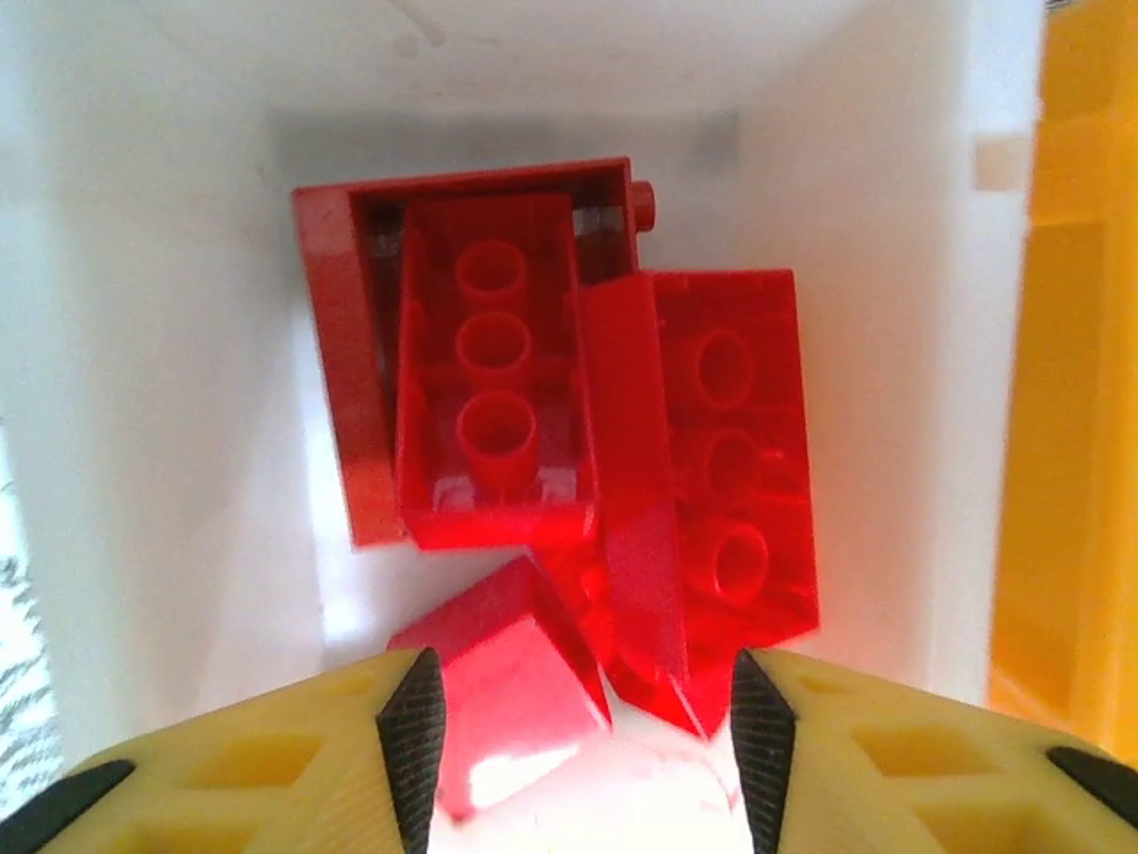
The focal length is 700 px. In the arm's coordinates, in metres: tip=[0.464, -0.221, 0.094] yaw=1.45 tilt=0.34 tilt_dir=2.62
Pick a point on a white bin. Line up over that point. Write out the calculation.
White bin: at (854, 354)
Going straight down, the gripper lands at: (554, 568)
Offset right in the picture ~ 0.041 m
Offset up in the picture ~ 0.043 m
Picture right, in the arm's axes = (cos(yaw), sin(yaw)) = (cos(1.45), sin(1.45)) = (0.121, 0.993)
Picture up, in the arm's axes = (-sin(yaw), cos(yaw)) = (-0.993, 0.121)
Move = offset right * picture right + offset up * picture up = 0.041 * (0.121, 0.993) + 0.043 * (-0.993, 0.121) = (-0.038, 0.046) m
New position = tip + move = (0.464, -0.221) + (-0.038, 0.046) = (0.426, -0.175) m
Length of the move = sqrt((-0.038)**2 + 0.046**2) = 0.060 m
Lined up before the move (within 0.02 m)? 0.060 >= 0.02, so no
